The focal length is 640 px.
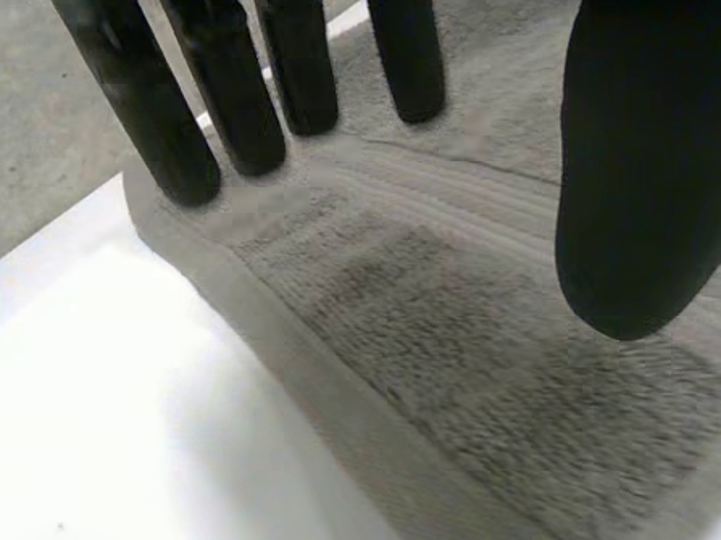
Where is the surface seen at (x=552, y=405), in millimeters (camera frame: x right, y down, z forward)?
(43, 30, 140)

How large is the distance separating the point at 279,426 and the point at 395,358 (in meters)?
0.04

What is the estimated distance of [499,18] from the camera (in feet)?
1.04

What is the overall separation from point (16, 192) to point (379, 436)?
466 mm

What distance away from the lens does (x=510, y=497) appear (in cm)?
12.8

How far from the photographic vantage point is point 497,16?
31.9cm

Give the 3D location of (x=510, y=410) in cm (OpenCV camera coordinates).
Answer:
(3.4, 3.2, 14.4)

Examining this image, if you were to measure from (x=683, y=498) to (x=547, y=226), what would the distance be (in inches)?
3.81

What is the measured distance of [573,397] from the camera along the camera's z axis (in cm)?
13.8

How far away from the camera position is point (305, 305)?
220mm

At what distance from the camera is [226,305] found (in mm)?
248

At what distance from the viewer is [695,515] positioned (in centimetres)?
10.6

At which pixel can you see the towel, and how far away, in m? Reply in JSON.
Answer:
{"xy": [516, 384], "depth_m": 0.149}

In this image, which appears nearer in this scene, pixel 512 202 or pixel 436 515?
pixel 436 515

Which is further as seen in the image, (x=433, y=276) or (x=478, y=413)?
(x=433, y=276)

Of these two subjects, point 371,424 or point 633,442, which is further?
point 371,424

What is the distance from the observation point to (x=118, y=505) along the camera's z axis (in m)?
0.19

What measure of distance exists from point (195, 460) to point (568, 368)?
0.11 m
